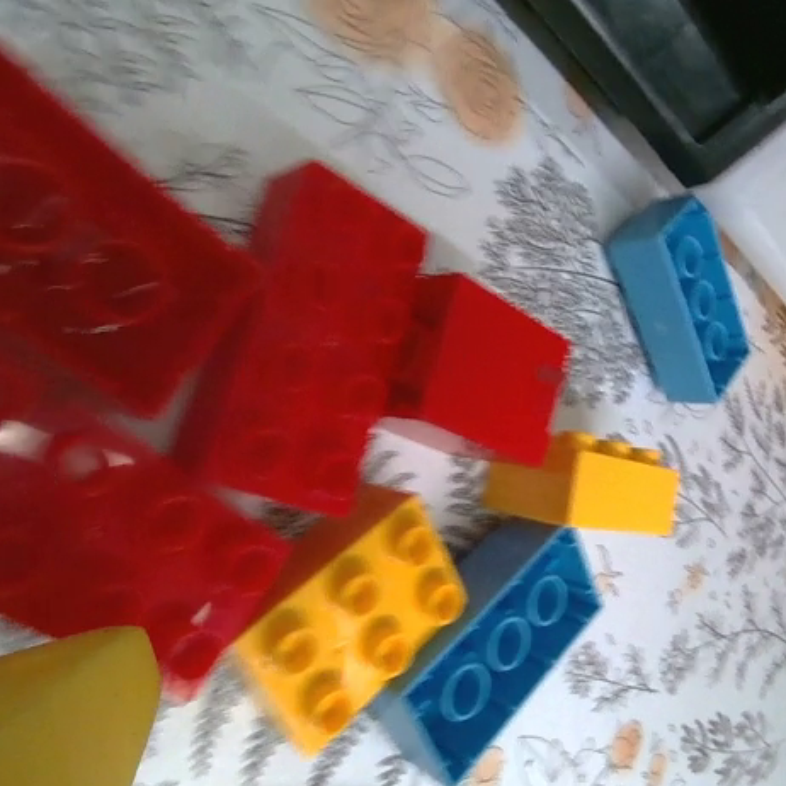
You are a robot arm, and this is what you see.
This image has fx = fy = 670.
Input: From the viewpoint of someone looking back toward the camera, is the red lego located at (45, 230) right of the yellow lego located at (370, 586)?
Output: yes
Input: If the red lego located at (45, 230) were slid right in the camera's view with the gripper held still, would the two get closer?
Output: yes
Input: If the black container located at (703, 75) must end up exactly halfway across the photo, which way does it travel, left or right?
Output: left
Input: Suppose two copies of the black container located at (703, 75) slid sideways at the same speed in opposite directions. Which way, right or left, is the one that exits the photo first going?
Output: right
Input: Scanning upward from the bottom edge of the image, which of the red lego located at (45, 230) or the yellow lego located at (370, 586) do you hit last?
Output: the red lego
